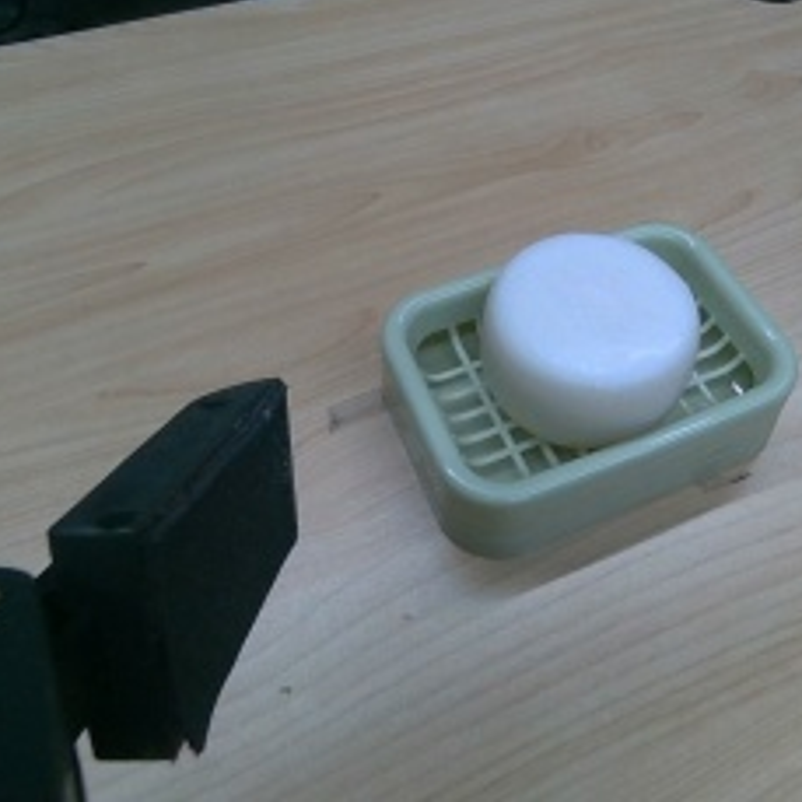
What's the round white soap bar's width? (Unit: centimeters) 6.4
How far away does the pale green slotted soap dish sit from the point where this was shot? (Unit: centimeters) 21.7
distance from camera to the round white soap bar? (Unit: centimeters) 22.0
